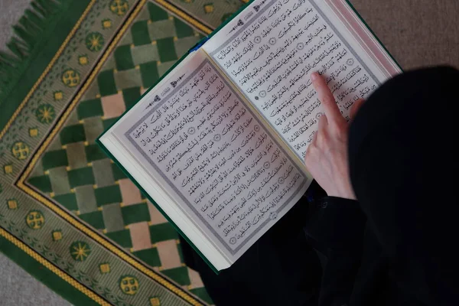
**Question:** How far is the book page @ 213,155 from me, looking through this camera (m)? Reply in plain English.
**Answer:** Looking through the camera, the book page @ 213,155 is about 0.75 meters away.

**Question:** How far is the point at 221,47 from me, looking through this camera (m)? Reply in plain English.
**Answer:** Looking through the camera, the point at 221,47 is about 0.73 meters away.

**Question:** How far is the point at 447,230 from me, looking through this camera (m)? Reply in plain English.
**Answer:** Looking through the camera, the point at 447,230 is about 0.55 meters away.

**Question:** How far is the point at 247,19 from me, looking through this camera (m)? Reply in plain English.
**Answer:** Looking through the camera, the point at 247,19 is about 0.73 meters away.

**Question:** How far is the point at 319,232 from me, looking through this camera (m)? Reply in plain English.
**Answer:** Looking through the camera, the point at 319,232 is about 0.72 meters away.

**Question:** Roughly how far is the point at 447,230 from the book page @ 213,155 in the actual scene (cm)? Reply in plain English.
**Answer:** The real-world distance between the point at 447,230 and the book page @ 213,155 is approximately 31 centimeters.

